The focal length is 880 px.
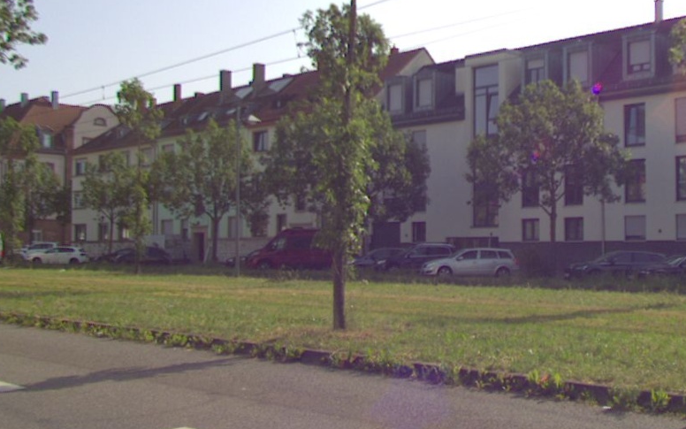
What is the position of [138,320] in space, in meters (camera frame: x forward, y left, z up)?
(15.02, 3.29, -1.70)

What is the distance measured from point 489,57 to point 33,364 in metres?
42.9

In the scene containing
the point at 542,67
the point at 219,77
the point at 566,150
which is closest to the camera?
the point at 566,150

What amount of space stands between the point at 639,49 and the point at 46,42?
3222 centimetres

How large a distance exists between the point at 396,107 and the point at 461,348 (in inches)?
1889

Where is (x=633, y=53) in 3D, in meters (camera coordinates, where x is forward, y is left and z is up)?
(44.50, -15.18, 8.19)

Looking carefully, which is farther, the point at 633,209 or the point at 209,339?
the point at 633,209

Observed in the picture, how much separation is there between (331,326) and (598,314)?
5.93m

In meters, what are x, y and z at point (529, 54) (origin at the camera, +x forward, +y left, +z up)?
(55.31, -11.99, 9.91)

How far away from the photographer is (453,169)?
52.9 m

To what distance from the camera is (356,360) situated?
9.92m

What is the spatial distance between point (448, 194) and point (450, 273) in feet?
50.3

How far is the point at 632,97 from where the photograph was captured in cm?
4339

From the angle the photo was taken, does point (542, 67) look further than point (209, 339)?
Yes

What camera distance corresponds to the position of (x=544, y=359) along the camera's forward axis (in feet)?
29.3

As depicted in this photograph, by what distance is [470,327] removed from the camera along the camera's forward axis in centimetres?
1334

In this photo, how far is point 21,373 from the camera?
10.6 m

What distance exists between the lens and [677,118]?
138 ft

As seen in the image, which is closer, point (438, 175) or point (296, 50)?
point (296, 50)

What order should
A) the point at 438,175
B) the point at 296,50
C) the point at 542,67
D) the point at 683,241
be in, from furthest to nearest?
the point at 438,175 > the point at 542,67 > the point at 683,241 > the point at 296,50

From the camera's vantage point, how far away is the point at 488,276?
38.6m

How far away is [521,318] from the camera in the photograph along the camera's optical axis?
15525mm

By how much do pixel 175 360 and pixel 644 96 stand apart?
121 ft
